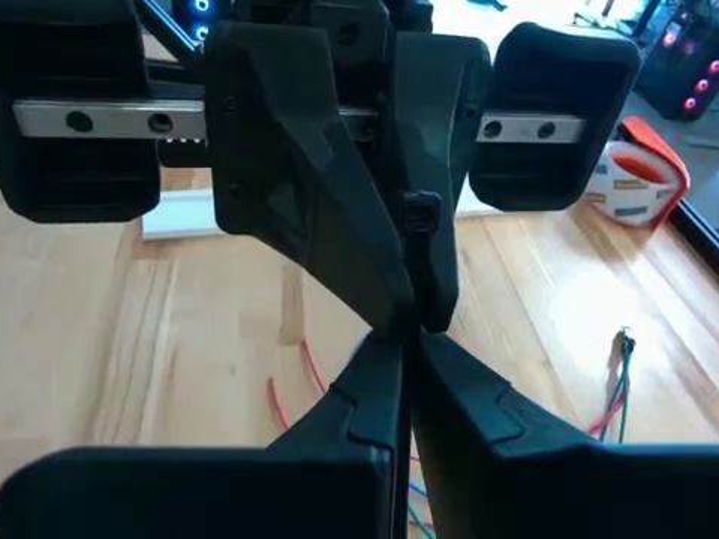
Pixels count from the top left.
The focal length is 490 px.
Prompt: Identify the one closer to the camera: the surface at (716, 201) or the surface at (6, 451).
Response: surface at (6, 451)

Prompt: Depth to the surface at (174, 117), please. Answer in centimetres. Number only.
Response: 13.2

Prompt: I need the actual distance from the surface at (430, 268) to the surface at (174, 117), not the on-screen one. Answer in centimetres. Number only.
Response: 8.3

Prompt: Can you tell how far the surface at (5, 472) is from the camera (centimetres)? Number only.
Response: 24.8

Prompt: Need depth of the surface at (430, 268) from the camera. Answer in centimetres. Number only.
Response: 9.8

